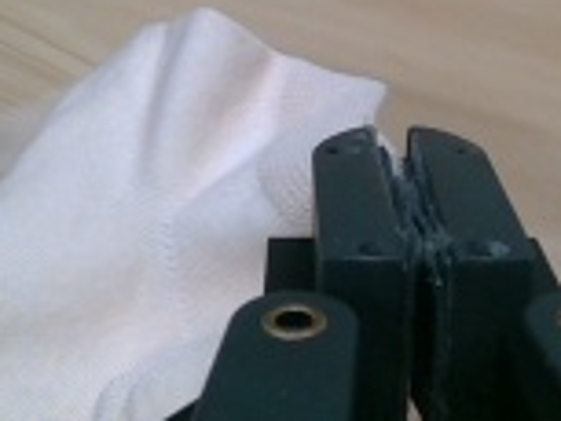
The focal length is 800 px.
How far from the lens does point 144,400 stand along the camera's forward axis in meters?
0.094

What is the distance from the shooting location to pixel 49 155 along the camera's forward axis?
0.111 m

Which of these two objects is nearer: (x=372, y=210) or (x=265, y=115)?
(x=372, y=210)

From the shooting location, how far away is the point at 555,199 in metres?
0.189

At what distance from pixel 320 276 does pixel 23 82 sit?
0.214 m

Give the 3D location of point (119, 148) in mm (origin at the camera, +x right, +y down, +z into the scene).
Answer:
(-21, -9, 108)

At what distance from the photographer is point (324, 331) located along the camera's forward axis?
6.9cm

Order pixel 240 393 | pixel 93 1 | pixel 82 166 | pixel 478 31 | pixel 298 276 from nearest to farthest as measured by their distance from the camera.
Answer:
pixel 240 393 → pixel 298 276 → pixel 82 166 → pixel 478 31 → pixel 93 1

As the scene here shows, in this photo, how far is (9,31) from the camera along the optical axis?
28.1 centimetres

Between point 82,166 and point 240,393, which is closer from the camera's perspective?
point 240,393

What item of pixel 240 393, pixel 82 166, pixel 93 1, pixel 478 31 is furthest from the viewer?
pixel 93 1

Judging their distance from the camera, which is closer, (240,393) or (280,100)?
(240,393)

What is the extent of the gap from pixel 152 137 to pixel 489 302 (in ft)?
0.172

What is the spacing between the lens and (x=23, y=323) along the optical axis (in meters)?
0.100

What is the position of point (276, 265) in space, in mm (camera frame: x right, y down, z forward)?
(0, 6, 88)

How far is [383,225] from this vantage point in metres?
0.080

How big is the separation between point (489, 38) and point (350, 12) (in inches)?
1.75

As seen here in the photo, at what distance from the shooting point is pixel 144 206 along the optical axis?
3.98 inches

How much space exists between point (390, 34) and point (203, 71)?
13.1cm

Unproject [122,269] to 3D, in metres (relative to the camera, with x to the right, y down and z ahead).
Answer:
(-0.019, 0.007, 0.099)

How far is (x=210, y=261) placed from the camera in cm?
9.7

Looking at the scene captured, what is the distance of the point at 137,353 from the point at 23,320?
1.5 centimetres
